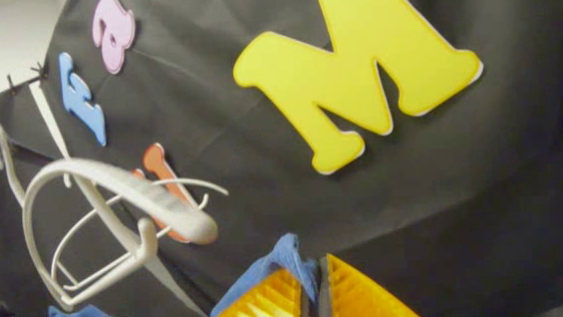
Calculate the distance from point <454, 185> to point <447, 232>. Answer in mm. Don't use digits.
=> one hundred three millimetres
How far off is point <227, 122> from whoever took this picture in mm? Don't use digits.
=> six hundred ten millimetres
How far from point <479, 138> is point <517, 192> in mm? Don't use digits.
=> one hundred twenty-six millimetres
